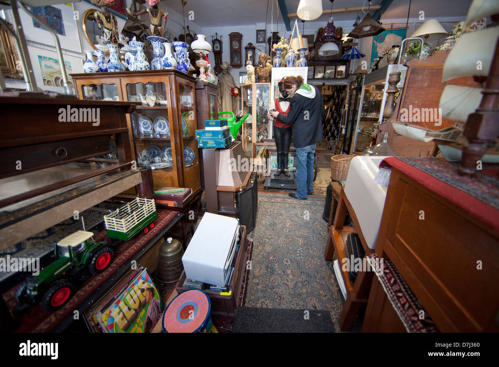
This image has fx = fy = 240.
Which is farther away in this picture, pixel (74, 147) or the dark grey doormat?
Of pixel (74, 147) and the dark grey doormat, the one farther from the camera is the dark grey doormat.
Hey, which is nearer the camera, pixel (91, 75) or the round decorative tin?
Looking at pixel (91, 75) and the round decorative tin, what sits nearer the lens is the round decorative tin.
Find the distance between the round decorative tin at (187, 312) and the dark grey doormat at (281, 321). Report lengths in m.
A string stretched from the round decorative tin at (187, 312) to the dark grey doormat at (281, 321) would measure 0.6 m.
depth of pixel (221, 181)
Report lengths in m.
The depth of pixel (221, 181) is 2.1 m.
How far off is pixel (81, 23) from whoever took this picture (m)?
The z-distance from the camera to pixel (81, 23) is 2.2 m.
